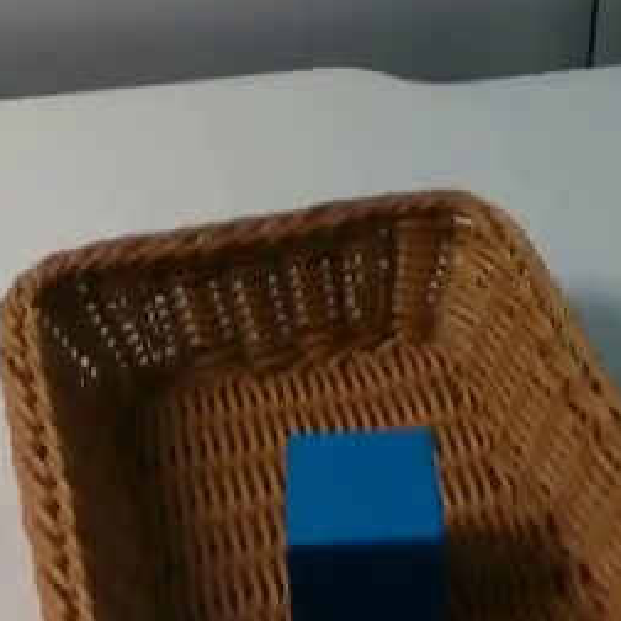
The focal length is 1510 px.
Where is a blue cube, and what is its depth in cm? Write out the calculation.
Position in the image: (363, 533)
Endpoints: (288, 540), (445, 532)
Size in the image = √((445 - 288)² + (540 - 532)²) = 157 px
Physical size ≈ 4.9 cm
Distance from the camera = focal length · physical size / size in the image = 1510 · 4.9 / 157 = 47.1 cm
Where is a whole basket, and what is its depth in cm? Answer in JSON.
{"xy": [553, 385], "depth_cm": 54.1}
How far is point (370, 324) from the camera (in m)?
0.623
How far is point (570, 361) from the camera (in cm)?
53.5
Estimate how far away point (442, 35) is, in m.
0.875
